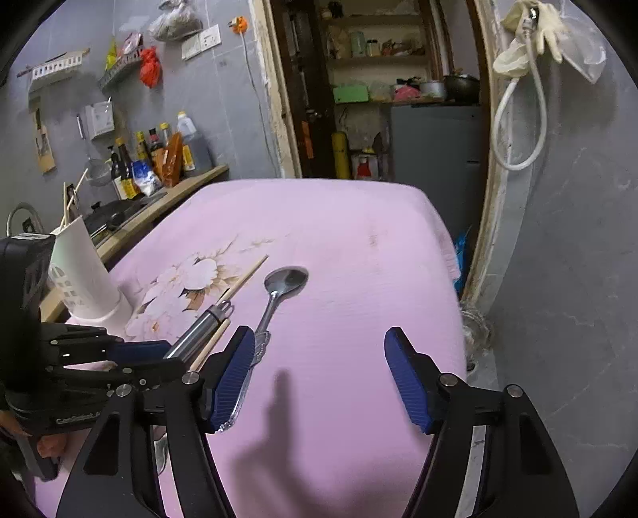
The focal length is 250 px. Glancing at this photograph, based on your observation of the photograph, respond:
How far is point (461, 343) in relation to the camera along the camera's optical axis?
0.151 meters

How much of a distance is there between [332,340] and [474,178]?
3.848ft

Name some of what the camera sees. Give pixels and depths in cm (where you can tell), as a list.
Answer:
- white utensil holder [81,275]
- spoon [279,289]: 22.1 cm
- steel handle [200,333]: 18.3 cm

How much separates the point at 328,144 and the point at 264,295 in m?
1.507

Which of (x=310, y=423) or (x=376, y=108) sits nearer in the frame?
(x=310, y=423)

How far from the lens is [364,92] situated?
4.733ft

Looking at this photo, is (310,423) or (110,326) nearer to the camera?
(310,423)

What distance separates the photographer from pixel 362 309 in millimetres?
186

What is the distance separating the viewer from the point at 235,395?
0.259 ft

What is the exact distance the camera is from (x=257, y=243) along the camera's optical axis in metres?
0.293

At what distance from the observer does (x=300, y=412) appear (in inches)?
5.07

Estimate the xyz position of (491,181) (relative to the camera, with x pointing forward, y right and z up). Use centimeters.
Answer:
(64.1, 59.5, 28.8)

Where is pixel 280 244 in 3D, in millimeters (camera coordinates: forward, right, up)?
(286, -42, 26)

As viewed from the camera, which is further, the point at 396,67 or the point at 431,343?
the point at 396,67

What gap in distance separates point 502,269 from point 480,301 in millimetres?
188

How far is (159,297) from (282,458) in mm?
220

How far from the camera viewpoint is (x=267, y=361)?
16.3cm

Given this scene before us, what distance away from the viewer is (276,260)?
26.2 centimetres
